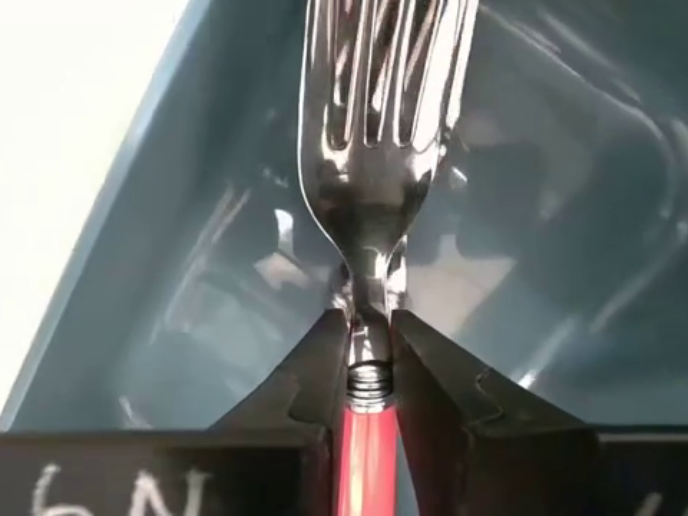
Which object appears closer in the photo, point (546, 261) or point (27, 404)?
point (546, 261)

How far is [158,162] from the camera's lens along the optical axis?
13.3 cm

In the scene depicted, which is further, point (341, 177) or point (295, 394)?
point (341, 177)

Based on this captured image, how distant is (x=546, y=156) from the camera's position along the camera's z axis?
127 mm

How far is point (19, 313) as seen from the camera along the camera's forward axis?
5.91 inches

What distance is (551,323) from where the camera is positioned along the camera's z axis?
142 millimetres

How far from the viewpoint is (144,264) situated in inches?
5.57

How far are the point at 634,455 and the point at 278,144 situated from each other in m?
0.112

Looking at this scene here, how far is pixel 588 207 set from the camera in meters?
0.130

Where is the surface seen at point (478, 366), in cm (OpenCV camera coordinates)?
(2.3, 1.8, 7.9)

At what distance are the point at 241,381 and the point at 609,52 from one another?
0.141m

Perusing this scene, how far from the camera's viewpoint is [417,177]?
0.118 metres

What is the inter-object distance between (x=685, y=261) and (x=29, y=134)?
0.187m

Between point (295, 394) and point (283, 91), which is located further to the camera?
point (283, 91)

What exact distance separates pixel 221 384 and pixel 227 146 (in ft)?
0.255

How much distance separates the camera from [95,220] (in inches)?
5.46

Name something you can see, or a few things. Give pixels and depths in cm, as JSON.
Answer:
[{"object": "fork", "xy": [376, 171], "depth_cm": 11.4}]

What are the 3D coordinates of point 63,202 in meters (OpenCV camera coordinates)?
(-0.085, -0.017, 0.137)
